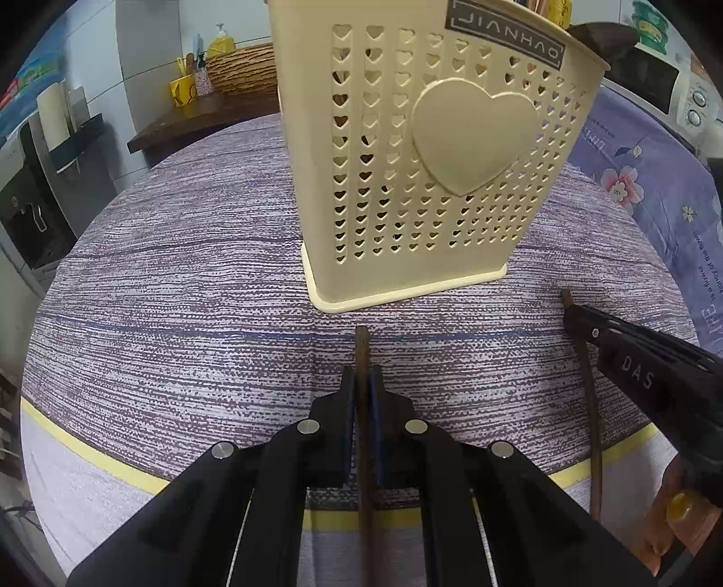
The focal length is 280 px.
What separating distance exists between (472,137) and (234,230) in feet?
0.578

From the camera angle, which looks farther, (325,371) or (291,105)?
(325,371)

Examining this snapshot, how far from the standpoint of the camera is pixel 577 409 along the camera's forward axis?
11.9 cm

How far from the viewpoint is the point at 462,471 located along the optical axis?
0.184 feet

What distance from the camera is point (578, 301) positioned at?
6.49 inches

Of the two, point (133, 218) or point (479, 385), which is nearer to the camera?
point (479, 385)

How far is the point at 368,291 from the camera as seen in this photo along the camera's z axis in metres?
0.149

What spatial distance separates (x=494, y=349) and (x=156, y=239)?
26.6cm

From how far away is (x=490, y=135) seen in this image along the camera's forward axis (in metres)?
0.080

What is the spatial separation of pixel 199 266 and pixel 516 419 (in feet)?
0.721

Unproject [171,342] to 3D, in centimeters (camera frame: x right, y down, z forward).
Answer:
(-11.4, 2.3, 13.6)

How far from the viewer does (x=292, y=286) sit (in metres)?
0.162

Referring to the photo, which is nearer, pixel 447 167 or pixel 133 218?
pixel 447 167

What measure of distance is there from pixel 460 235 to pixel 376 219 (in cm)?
4.7

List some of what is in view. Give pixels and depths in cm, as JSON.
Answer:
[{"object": "dark brown chopstick", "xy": [362, 352], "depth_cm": 13.8}]

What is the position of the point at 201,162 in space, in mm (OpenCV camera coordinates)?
(-198, -172, 267)

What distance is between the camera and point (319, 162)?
8.1cm

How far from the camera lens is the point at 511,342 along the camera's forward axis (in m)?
0.145
